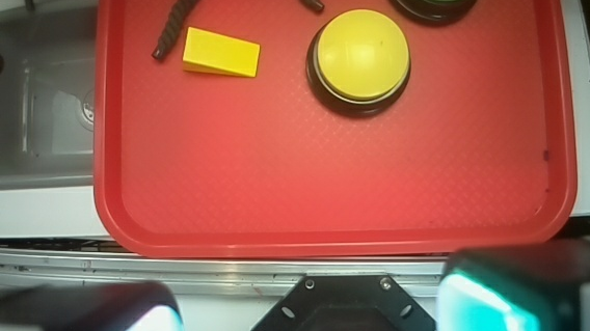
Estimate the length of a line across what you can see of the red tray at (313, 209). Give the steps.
Actual size ≈ 40.7 cm
Edge pixels: (96, 92), (570, 92)
Size in pixels = 570 − 96 = 474 px
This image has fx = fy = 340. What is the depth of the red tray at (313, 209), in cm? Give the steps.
Depth = focal length × actual size ÷ size in pixels = 340 × 40.7 ÷ 474 = 29.2 cm
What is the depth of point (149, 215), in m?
0.29
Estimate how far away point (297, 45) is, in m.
0.29
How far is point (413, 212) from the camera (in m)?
0.29
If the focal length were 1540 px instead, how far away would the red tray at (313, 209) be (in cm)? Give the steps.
Depth = focal length × actual size ÷ size in pixels = 1540 × 40.7 ÷ 474 = 132.2 cm
